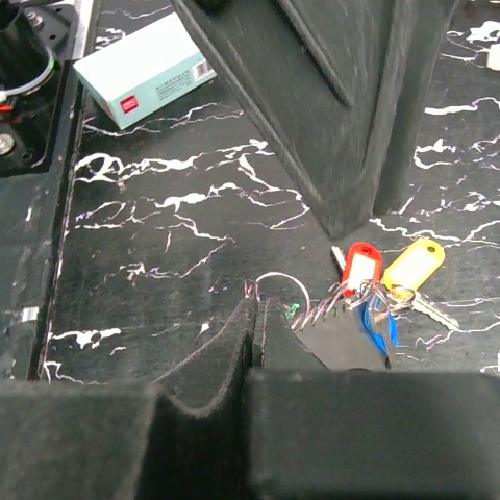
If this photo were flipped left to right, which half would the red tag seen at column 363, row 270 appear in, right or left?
Left

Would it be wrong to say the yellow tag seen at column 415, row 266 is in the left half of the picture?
Yes

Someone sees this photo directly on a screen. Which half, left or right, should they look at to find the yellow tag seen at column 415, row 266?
Right

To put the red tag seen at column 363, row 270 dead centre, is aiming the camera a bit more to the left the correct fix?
No

